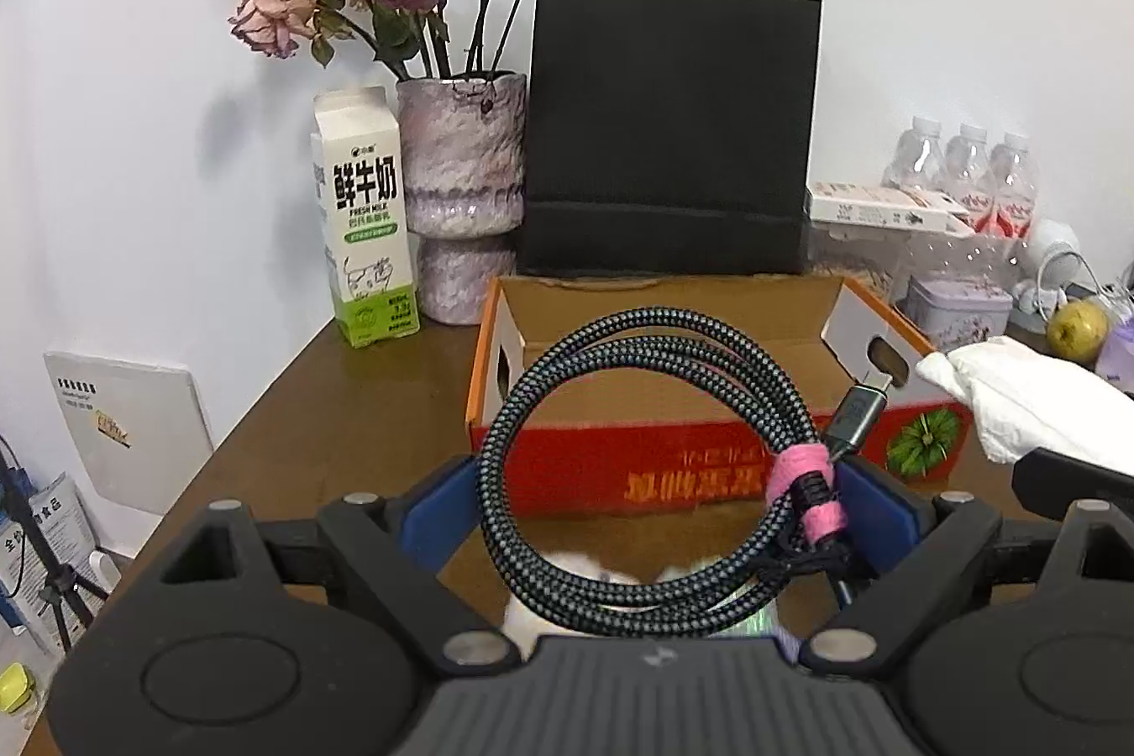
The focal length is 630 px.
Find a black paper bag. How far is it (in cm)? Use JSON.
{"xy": [671, 106], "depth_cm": 52.6}
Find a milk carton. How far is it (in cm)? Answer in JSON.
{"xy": [354, 139], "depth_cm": 47.8}
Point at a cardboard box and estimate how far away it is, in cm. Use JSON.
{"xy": [620, 439], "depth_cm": 34.0}
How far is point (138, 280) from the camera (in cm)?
68.3
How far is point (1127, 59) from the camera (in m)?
0.596
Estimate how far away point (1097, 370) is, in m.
0.513
